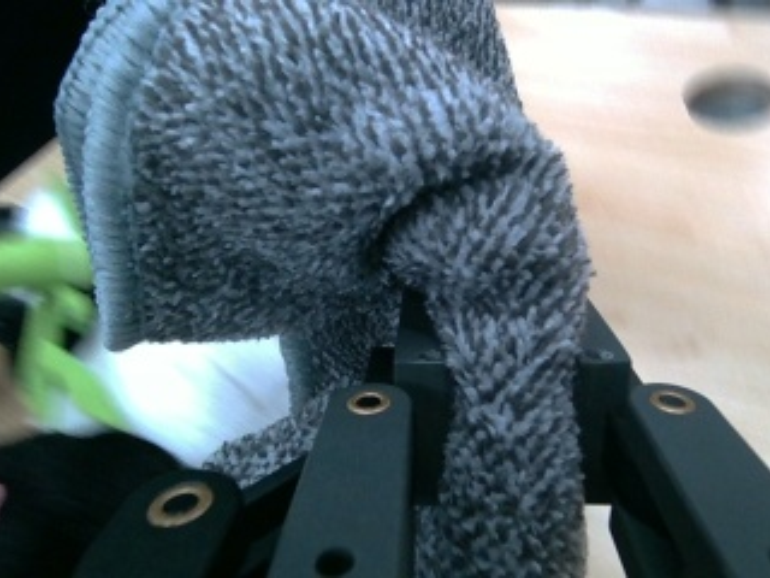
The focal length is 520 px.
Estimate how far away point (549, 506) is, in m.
0.072
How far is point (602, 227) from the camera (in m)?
0.273
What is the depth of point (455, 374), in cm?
7.7
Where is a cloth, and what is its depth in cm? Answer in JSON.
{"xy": [297, 157], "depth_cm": 7.5}
